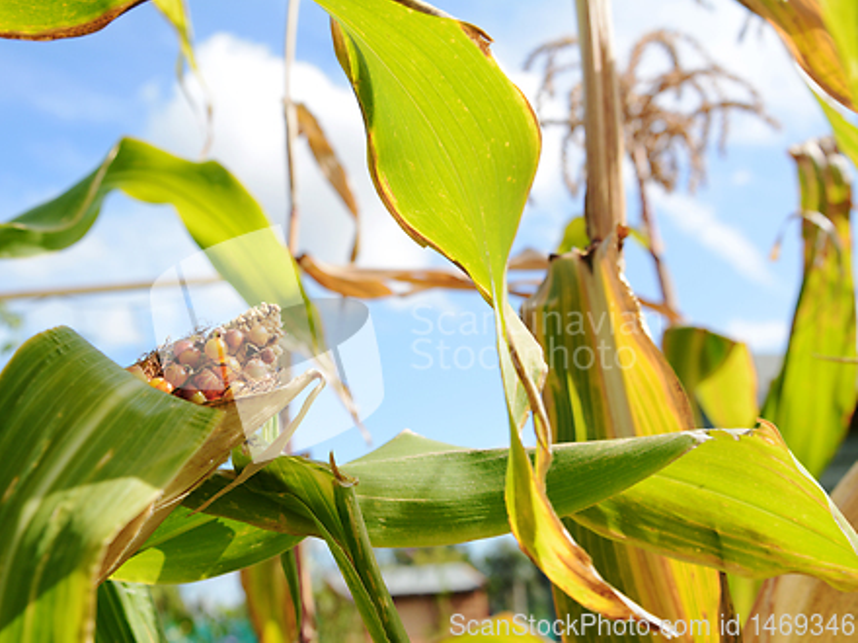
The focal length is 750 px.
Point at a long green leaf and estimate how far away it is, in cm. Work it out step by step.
Position in the image: (390, 501)
Edge pixels: (121, 571), (695, 443)
Size in pixels = √((695 − 121)² + (571 − 443)²) = 588 px
Actual size ≈ 27.0 cm
Depth = focal length × actual size ÷ size in pixels = 750 × 27.0 ÷ 588 = 34.4 cm
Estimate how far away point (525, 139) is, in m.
0.28
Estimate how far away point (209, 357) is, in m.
0.32
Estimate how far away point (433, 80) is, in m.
0.29
